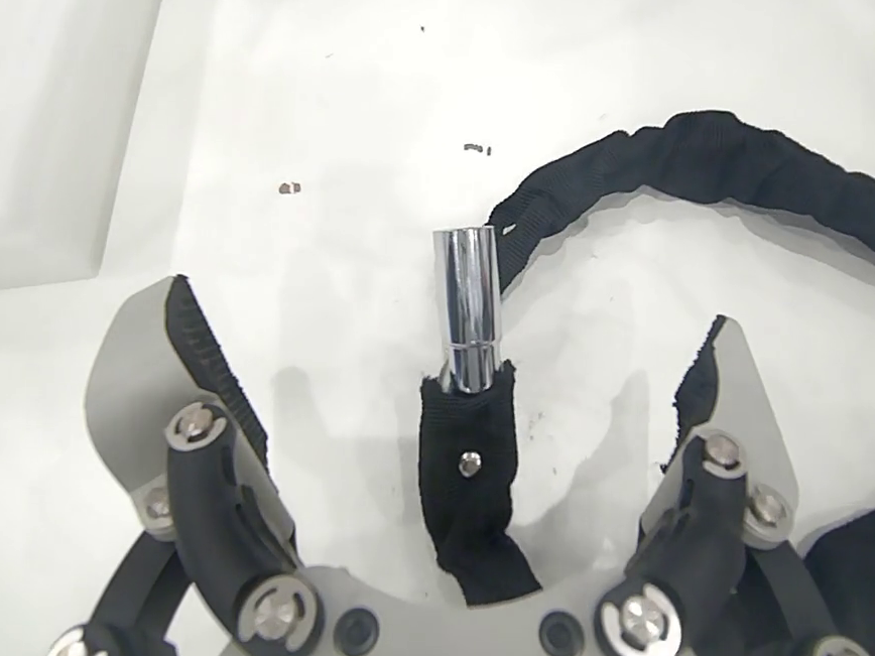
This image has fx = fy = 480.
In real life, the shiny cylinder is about 4.3 cm long.
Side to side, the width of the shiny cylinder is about 1.6 cm.
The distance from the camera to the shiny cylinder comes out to 12.2 cm.
